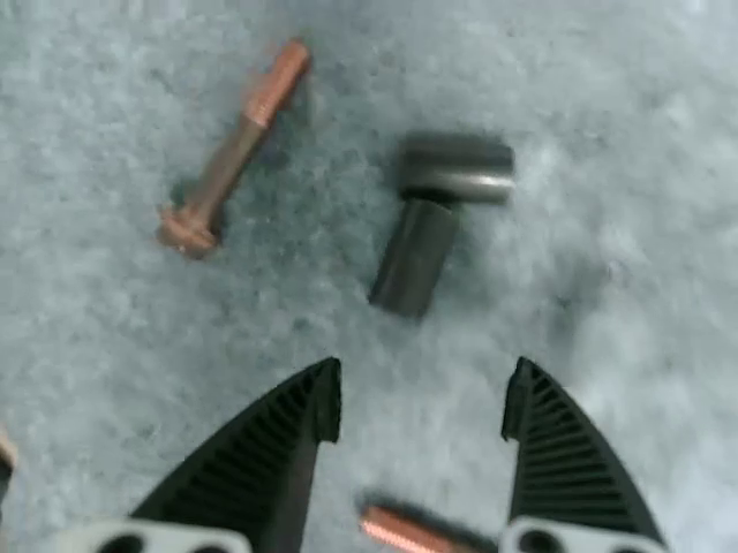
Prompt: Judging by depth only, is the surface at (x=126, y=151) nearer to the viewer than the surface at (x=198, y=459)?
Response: Nope.

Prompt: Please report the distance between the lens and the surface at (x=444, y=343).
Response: Roughly 157 mm.

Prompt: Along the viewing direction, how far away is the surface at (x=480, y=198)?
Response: Roughly 151 mm.

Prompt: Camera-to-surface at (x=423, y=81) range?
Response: Roughly 162 mm.

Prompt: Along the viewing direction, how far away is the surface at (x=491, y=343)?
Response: Roughly 157 mm.

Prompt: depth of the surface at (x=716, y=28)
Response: Roughly 163 mm.

